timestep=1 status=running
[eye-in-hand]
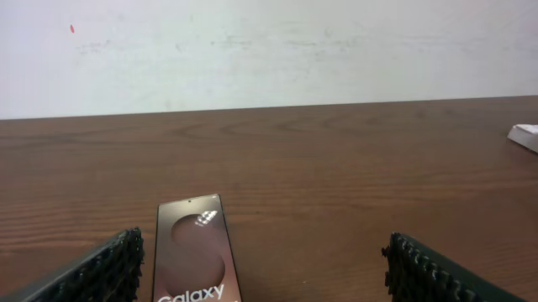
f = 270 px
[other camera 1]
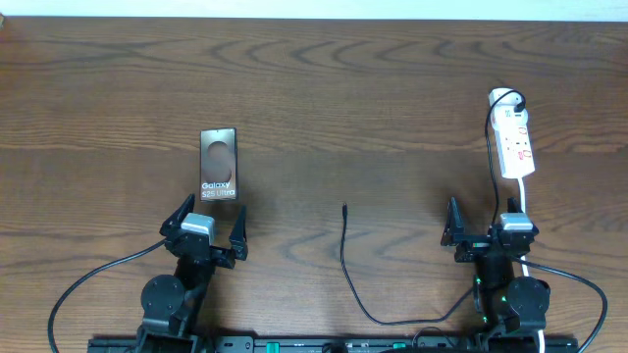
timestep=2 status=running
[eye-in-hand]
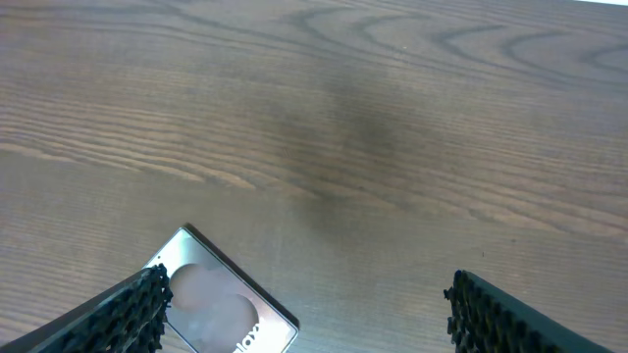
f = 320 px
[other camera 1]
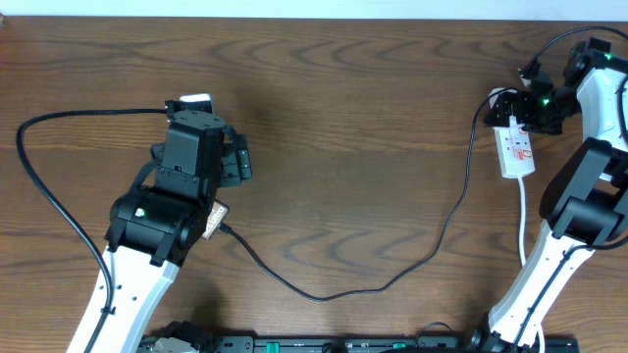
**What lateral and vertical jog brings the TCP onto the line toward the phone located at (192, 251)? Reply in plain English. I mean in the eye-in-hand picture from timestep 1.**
Centering the claw on the phone located at (192, 251) means moving it 3.2 inches to the left and 5.8 inches down.

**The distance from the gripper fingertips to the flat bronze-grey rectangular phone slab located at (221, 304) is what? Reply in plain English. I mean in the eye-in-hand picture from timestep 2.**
From the end effector fingertips to the flat bronze-grey rectangular phone slab located at (221, 304) it is 10.0 inches.

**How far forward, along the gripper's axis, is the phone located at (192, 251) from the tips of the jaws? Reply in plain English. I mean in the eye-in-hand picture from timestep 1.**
Moving straight along its axis, the tool tip reaches the level of the phone located at (192, 251) after 5.4 inches.

